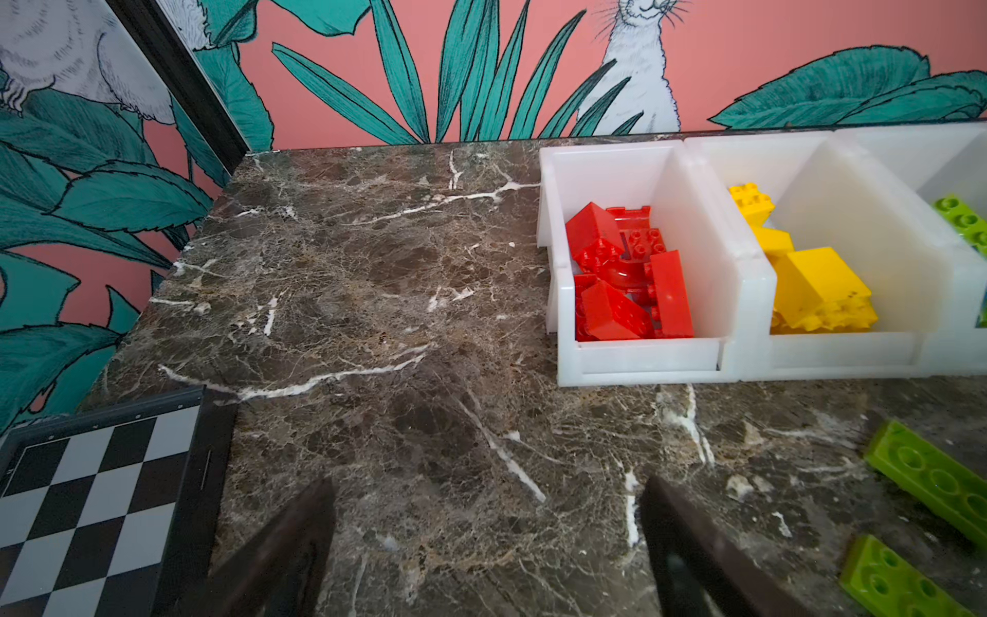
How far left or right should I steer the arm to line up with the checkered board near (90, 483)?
Left 236 millimetres
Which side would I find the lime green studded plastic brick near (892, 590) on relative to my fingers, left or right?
Right
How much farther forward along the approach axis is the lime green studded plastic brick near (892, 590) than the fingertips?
Approx. 34 millimetres
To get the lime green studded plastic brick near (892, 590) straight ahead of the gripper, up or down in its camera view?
Down
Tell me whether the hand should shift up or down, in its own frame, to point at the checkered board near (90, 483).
Down
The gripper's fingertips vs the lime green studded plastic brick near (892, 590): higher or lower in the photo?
Higher
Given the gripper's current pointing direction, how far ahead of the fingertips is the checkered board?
Approx. 82 millimetres
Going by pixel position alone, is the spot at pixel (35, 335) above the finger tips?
Yes
